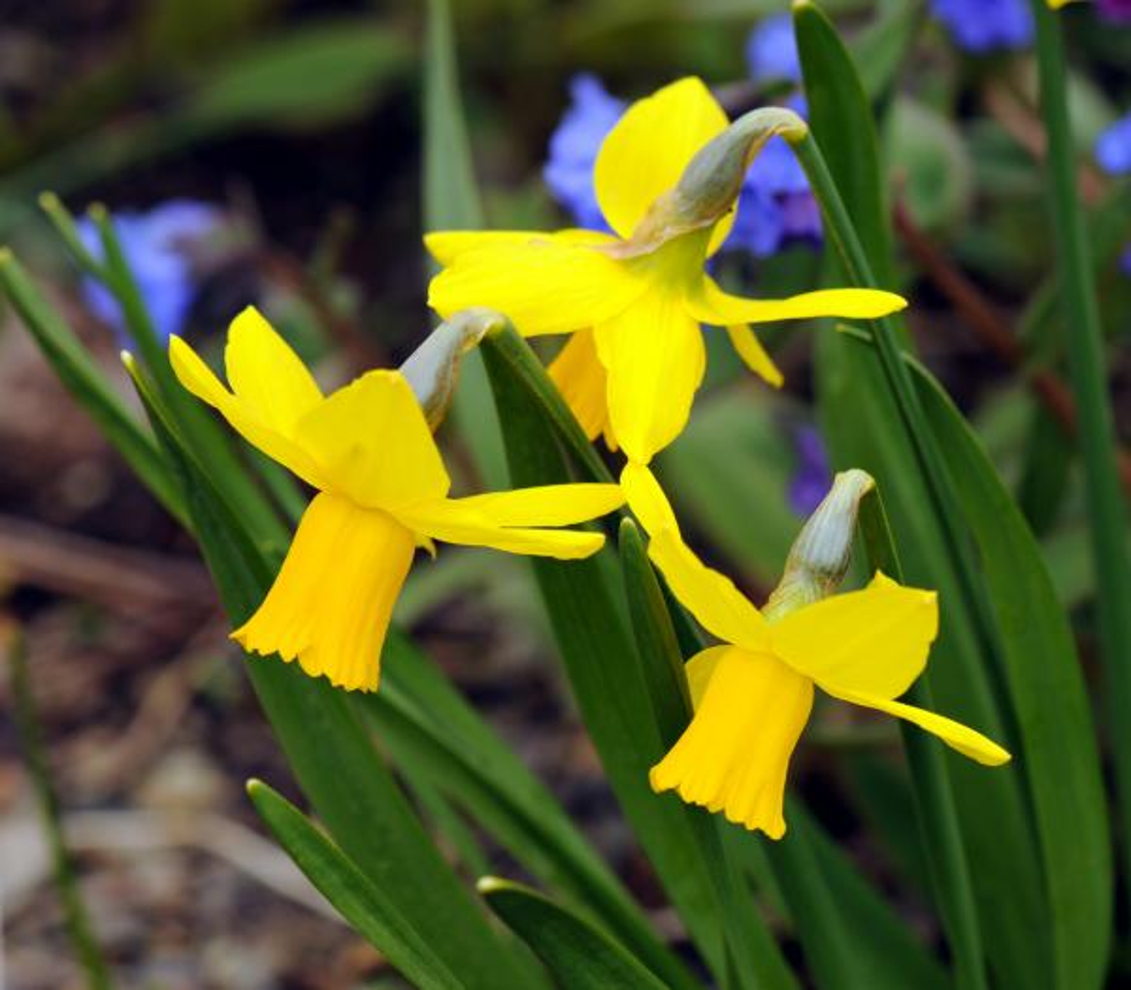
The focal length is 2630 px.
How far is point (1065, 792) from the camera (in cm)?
40.9
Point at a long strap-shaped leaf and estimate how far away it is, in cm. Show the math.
Pixel: (1041, 698)
Opposite edges: (917, 364), (1103, 975)
Size in the image = sqrt((1103 - 917)^2 + (975 - 364)^2) = 639 px
Actual size ≈ 9.8 cm
Distance = focal length * actual size / size in the image = 2630 * 9.8 / 639 = 40.3 cm
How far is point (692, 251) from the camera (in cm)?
34.7
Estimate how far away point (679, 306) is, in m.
0.348
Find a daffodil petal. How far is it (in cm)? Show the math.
Pixel: (790, 306)
Opposite edges: (687, 306), (905, 304)
Size in the image = sqrt((905 - 687)^2 + (306 - 304)^2) = 218 px
Actual size ≈ 2.8 cm
Distance = focal length * actual size / size in the image = 2630 * 2.8 / 218 = 33.8 cm
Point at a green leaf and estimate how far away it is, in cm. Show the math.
Pixel: (607, 668)
Opposite edges: (489, 334), (715, 968)
Size in the image = sqrt((715 - 489)^2 + (968 - 334)^2) = 673 px
Actual size ≈ 10.2 cm
Distance = focal length * actual size / size in the image = 2630 * 10.2 / 673 = 39.9 cm
